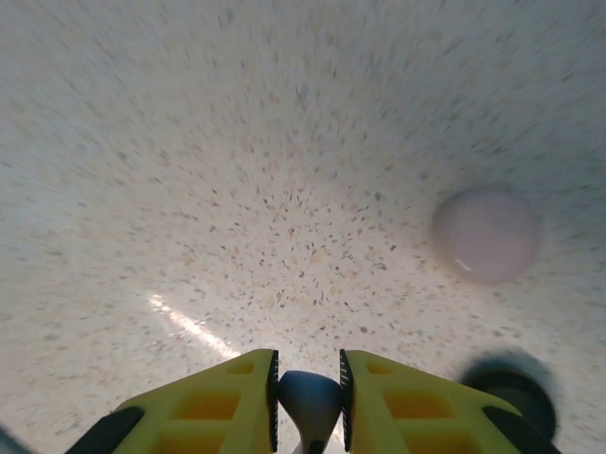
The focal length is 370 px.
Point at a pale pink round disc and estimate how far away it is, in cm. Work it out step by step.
Location: (488, 236)
Edge pixels: (435, 246), (538, 225)
Size in the image = sqrt((538 - 435)^2 + (246 - 225)^2) = 105 px
Real size: about 5.3 cm
Distance = focal length * real size / size in the image = 370 * 5.3 / 105 = 18.7 cm
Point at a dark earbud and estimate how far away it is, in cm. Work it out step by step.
Location: (310, 397)
Edge pixels: (287, 411), (340, 411)
Size in the image = 340 - 287 = 53 px
Real size: about 1.2 cm
Distance = focal length * real size / size in the image = 370 * 1.2 / 53 = 8.4 cm
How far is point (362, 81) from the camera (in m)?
0.205
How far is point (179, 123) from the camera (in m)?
0.220
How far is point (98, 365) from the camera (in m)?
0.229
